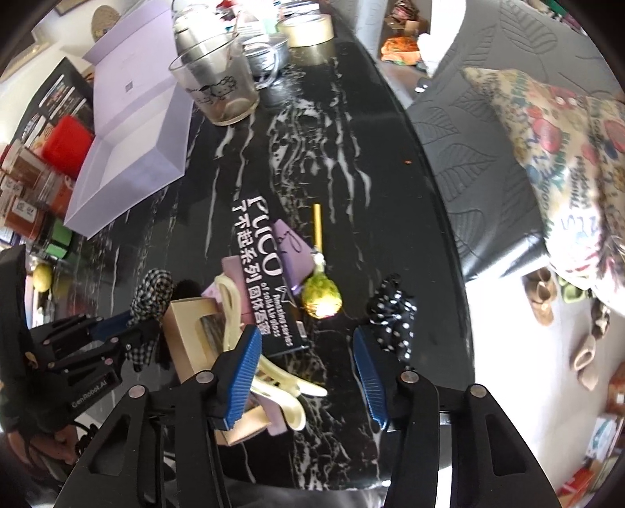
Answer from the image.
Prompt: At what distance from the camera does point column 159, row 370 appear? Use centimeters. Tell me briefly.
Response: Somewhere near 18.6 centimetres.

Prompt: What's the depth to point column 143, row 371? Use centimeters. Tell me briefly.
Response: 19.0 centimetres or so.

Prompt: Give me the range from the camera to point column 455, row 213. Use centimeters. Answer in a sentence.
Response: I'd say 31.3 centimetres.

Prompt: Length of the straight line joining point column 225, row 353 and point column 216, row 347? Use centimeters. Answer in a sentence.
Response: I'd say 6.4 centimetres.

Prompt: Tell me the depth offset from point column 225, row 353 to point column 154, row 95. Use centimeters. Answer in a sentence.
Response: I'd say 19.0 centimetres.

Prompt: Tell me how far into the scene point column 216, row 347 sits, measured from the camera. Use centimeters. Tell me briefly.
Response: 14.6 centimetres.

